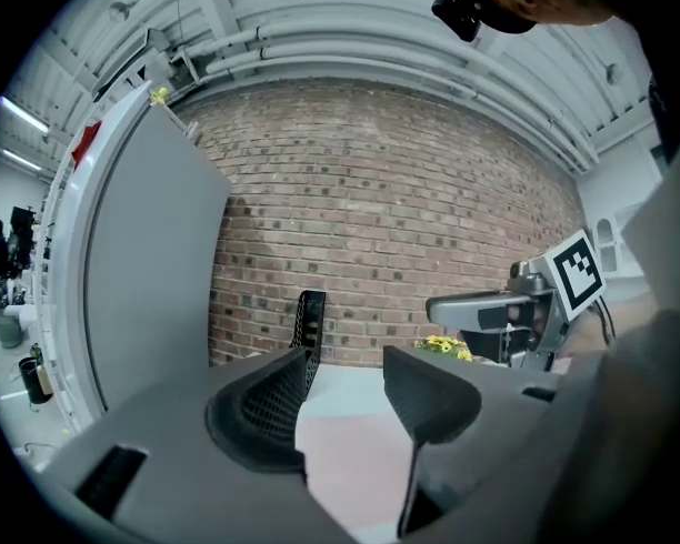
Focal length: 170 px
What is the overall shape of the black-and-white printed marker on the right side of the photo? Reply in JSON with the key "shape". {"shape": "square"}
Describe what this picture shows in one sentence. A fisheye view from a gripper looks past its dark-padded fingers toward a brick wall, with a tall grey panel on the left, a black perforated object standing near the wall, and yellow flowers and a second gripper on the right.
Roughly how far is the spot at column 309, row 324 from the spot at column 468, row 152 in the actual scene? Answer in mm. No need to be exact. roughly 1316 mm
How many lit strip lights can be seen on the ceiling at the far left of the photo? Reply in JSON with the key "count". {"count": 2}
